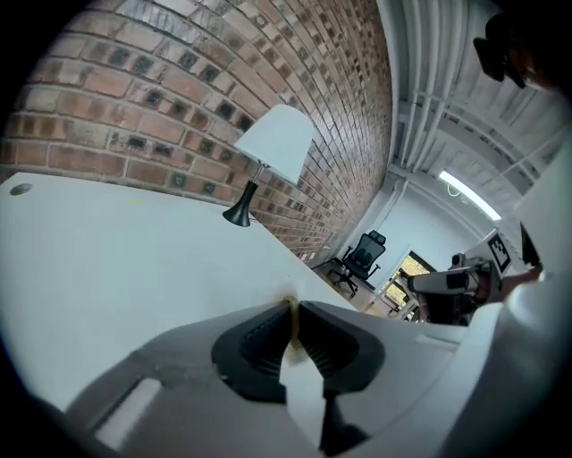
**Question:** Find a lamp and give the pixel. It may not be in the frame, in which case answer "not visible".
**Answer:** 275,148

